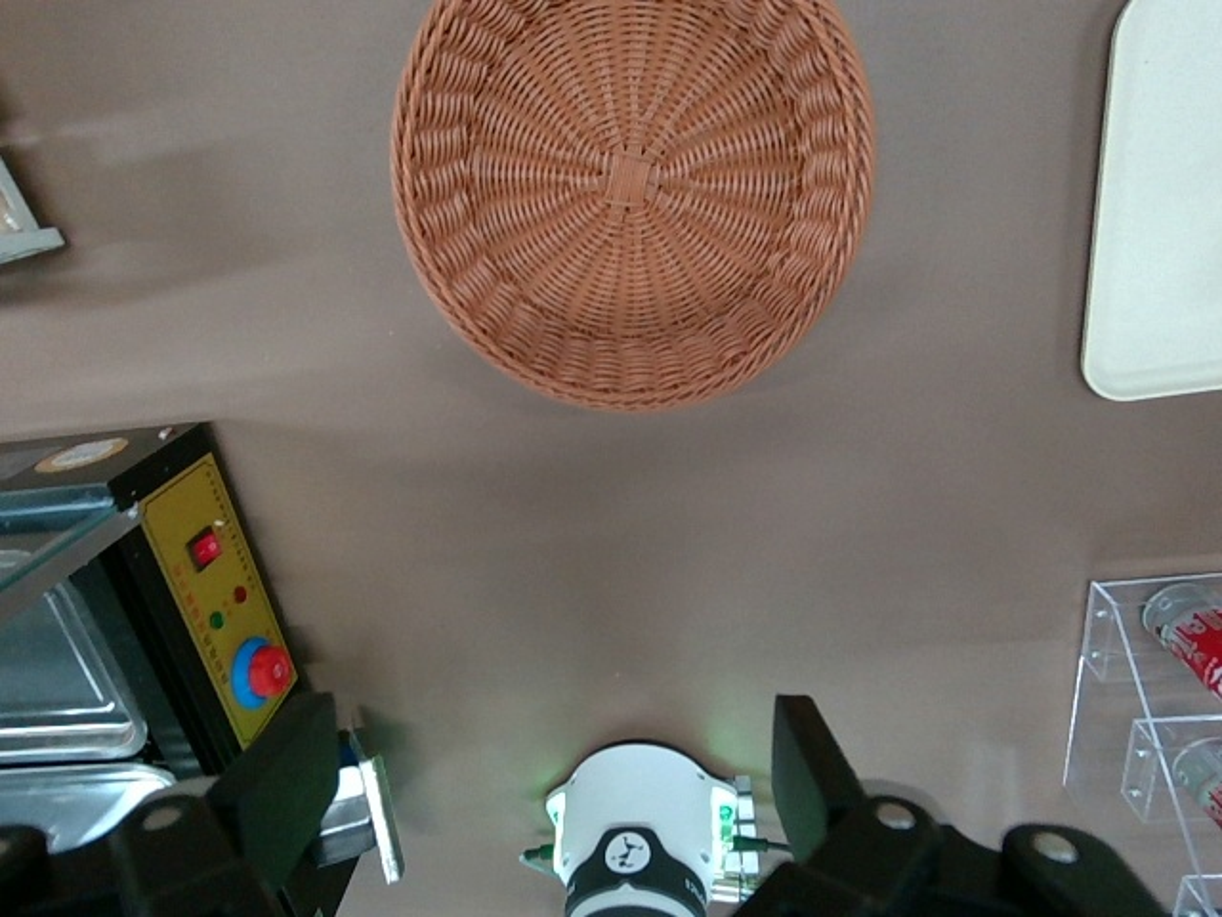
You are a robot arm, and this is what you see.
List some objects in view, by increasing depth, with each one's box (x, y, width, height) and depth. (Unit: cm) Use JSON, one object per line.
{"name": "round wicker basket", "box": [391, 0, 482, 411], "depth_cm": 49.2}
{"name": "white rectangular tray", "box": [1083, 0, 139, 401], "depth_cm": 51.0}
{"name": "black yellow toy oven", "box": [0, 424, 300, 355], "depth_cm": 51.3}
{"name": "clear plastic container", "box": [1064, 575, 158, 342], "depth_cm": 64.6}

